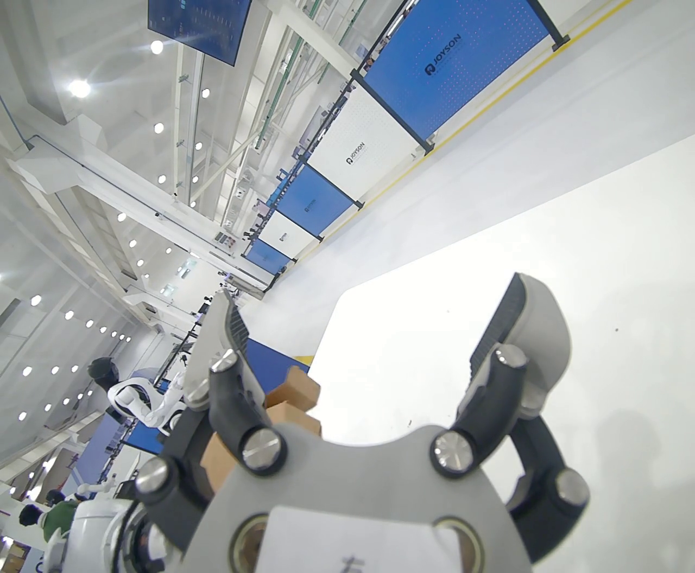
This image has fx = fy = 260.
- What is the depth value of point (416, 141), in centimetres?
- ~321.2 cm
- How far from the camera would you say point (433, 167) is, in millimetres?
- ~2791 mm
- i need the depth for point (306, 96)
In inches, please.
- ~153.8 in
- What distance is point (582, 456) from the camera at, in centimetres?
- ~23.7 cm
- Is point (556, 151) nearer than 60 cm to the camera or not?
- No
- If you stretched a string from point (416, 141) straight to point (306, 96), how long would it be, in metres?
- ~1.963 m
